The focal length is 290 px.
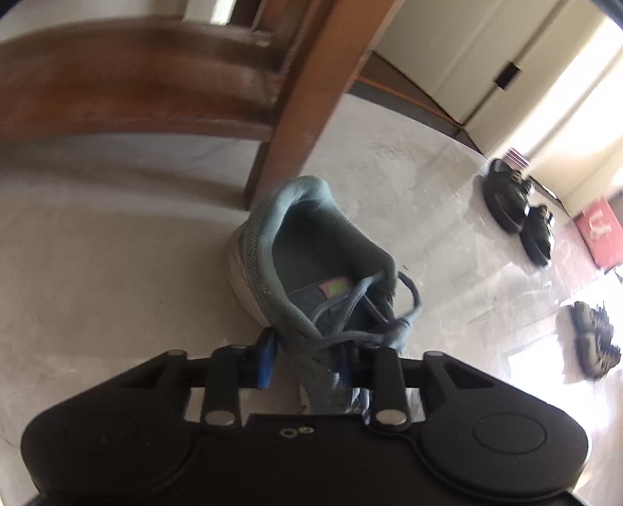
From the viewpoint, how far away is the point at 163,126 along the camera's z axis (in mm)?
154

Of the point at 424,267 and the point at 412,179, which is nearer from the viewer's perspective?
the point at 424,267

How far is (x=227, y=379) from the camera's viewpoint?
0.077 m

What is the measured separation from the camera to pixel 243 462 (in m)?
0.048

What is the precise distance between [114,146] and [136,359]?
8.61 inches

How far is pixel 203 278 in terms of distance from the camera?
21.3 centimetres

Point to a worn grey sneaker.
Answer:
(312,234)

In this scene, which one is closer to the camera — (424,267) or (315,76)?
(315,76)

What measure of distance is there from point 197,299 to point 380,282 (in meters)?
0.130

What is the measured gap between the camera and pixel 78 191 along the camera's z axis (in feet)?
0.652

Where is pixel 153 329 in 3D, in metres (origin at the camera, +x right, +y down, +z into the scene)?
(-0.107, 0.044, 0.179)

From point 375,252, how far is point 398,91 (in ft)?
2.479

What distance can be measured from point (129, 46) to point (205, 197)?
18.1cm

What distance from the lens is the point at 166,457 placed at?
0.045 meters

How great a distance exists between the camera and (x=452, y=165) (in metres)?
0.539

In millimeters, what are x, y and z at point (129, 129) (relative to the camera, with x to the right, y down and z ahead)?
(-114, -87, 146)

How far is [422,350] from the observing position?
10.22 inches

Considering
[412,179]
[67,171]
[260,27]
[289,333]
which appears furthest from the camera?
[412,179]
